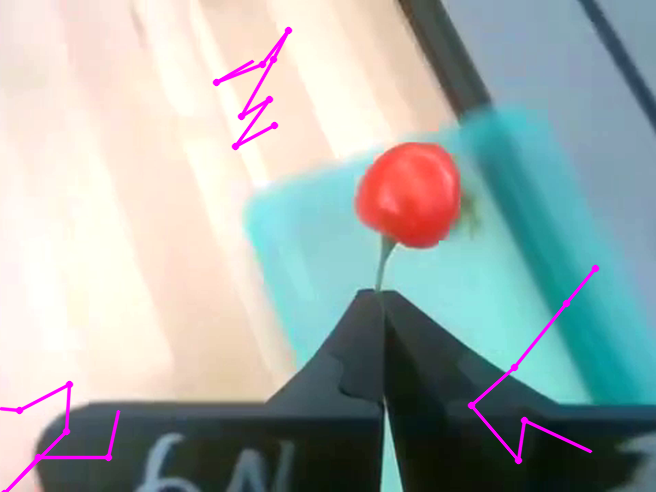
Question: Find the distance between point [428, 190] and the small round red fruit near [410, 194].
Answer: 0.005 meters

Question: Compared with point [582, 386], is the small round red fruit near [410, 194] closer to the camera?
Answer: Yep

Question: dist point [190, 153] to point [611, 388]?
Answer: 0.311 meters

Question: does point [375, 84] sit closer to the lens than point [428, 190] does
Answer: Nope

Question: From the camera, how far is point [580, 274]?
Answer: 0.273 meters

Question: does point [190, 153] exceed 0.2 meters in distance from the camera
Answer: Yep

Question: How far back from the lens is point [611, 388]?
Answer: 0.281 meters

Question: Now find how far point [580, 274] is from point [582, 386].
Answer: 0.083 meters

